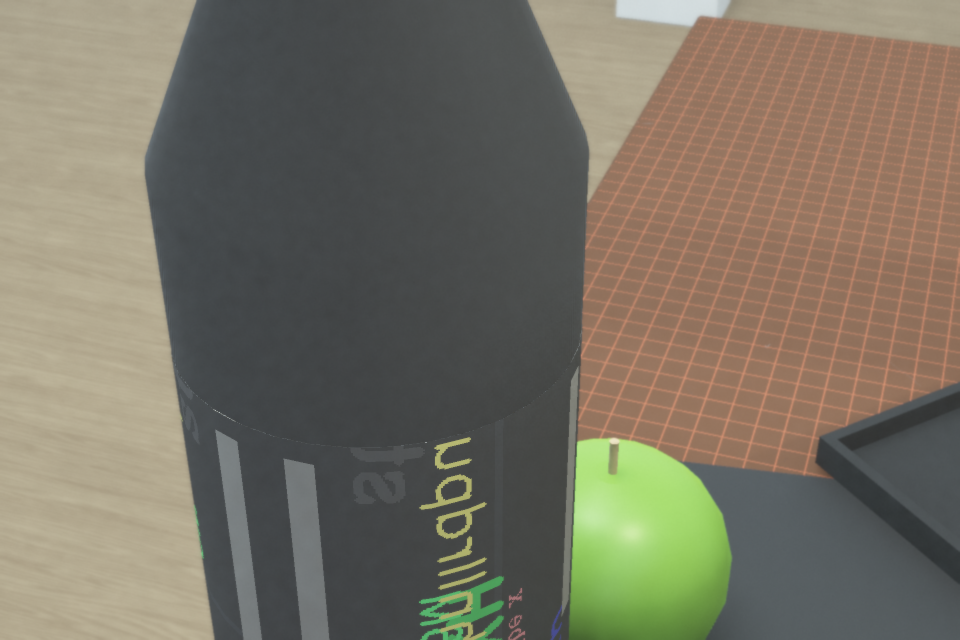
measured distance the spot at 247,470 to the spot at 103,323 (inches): 64.7
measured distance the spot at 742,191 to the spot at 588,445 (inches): 10.8
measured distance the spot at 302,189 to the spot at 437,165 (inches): 0.8
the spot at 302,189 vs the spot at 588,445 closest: spot at 302,189
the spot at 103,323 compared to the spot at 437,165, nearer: spot at 437,165
